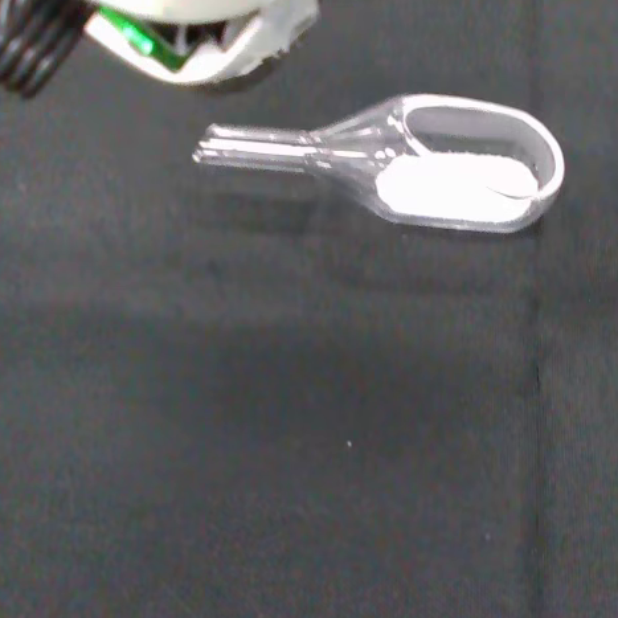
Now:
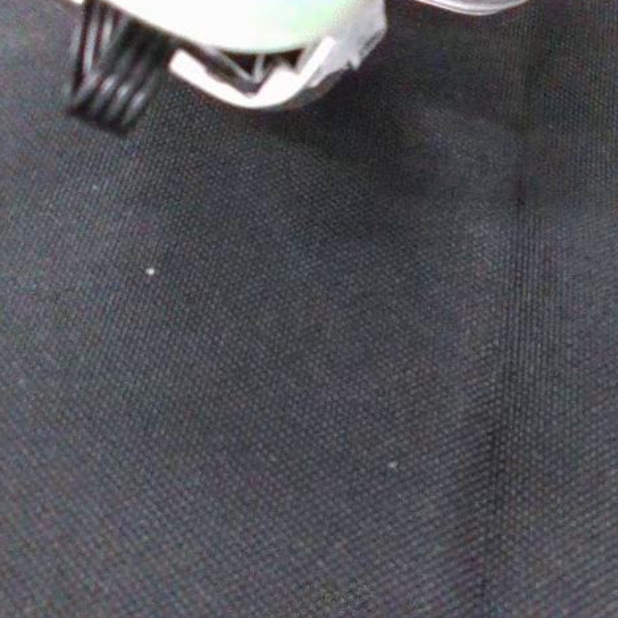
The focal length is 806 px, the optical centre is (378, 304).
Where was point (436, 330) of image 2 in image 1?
[501, 465]
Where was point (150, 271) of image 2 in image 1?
[347, 447]
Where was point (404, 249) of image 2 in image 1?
[479, 419]
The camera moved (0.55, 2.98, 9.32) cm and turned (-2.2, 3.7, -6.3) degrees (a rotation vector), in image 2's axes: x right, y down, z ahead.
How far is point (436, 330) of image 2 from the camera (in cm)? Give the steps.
In image 1: (501, 465)
Lens distortion: small
Corrected for the turn = (501, 465) rotated by (2.2, -3.7, 6.3) degrees = (431, 442)
Disparity in y = 442 - 330 = 112 px
Pixels from centre = 442 - 304 = 138 px
Depth = (focal length * move down - pixels from centre * move ahead) / disparity = (806 * 2.98 - 138 * 9.32) / 112 = (2401.88 - 1286.16) / 112 = 1115.72 / 112 = 10.0 cm
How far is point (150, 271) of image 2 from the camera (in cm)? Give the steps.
In image 1: (347, 447)
Lens distortion: small
Corrected for the turn = (347, 447) rotated by (2.2, -3.7, 6.3) degrees = (281, 409)
Disparity in y = 409 - 271 = 138 px
Pixels from centre = 409 - 304 = 105 px
Depth = (focal length * move down - pixels from centre * move ahead) / disparity = (806 * 2.98 - 105 * 9.32) / 138 = (2401.88 - 978.6) / 138 = 1423.28 / 138 = 10.3 cm
